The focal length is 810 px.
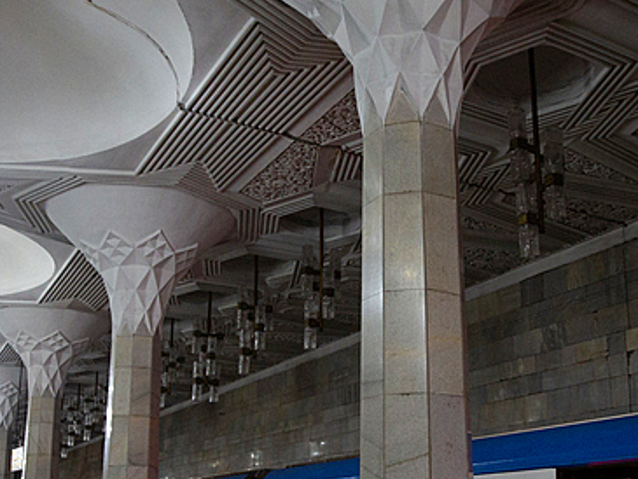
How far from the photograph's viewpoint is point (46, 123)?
944 cm

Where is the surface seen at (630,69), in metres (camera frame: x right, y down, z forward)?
(2.74, -1.45, 7.21)

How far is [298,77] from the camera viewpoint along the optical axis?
24.9ft

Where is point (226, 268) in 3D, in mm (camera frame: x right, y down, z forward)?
(-1487, 542, 13489)

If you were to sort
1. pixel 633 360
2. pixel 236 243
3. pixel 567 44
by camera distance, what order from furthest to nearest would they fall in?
1. pixel 236 243
2. pixel 633 360
3. pixel 567 44

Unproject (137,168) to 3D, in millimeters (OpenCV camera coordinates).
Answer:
(-2050, -743, 9663)

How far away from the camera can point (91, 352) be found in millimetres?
19743

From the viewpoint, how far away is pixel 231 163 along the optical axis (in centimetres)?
939

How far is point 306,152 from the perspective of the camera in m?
8.97

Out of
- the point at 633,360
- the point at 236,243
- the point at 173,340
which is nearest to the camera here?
the point at 633,360

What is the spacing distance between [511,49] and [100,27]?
3.79 metres

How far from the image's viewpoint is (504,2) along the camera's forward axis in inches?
227

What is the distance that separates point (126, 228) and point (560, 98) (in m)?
5.62

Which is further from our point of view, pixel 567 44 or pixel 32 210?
pixel 32 210

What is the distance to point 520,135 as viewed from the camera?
7465mm

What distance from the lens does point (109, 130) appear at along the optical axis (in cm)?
924

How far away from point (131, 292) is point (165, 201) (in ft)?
4.76

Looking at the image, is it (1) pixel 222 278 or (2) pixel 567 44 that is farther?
(1) pixel 222 278

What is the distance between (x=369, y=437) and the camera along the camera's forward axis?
16.2 feet

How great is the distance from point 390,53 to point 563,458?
12.3 feet

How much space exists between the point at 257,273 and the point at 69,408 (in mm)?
15461

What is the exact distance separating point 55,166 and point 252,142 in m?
2.45

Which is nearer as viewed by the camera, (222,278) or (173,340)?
(222,278)
